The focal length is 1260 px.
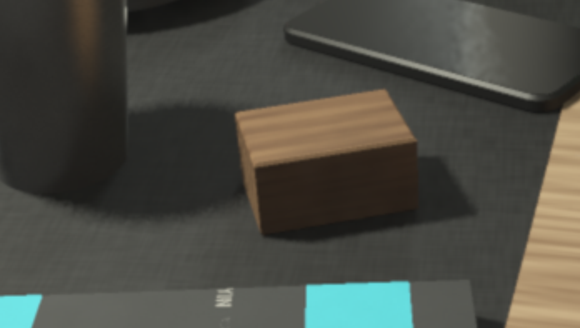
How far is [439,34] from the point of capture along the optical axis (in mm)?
559

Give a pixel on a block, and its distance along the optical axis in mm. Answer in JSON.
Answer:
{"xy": [327, 162], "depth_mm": 433}

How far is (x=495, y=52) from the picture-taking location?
53.9 cm

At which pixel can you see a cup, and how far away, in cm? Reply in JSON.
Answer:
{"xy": [39, 37], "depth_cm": 43.9}

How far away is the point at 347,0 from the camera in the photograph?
1.967 feet

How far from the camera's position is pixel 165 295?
0.392 m

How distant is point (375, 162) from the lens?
0.437 meters
